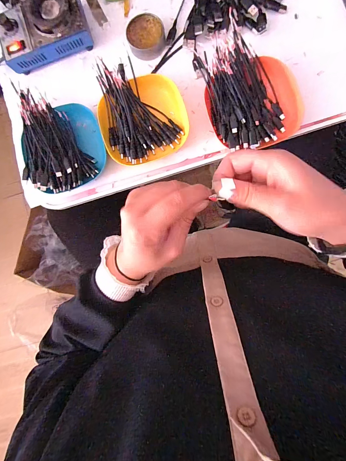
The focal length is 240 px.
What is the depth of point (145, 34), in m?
0.402
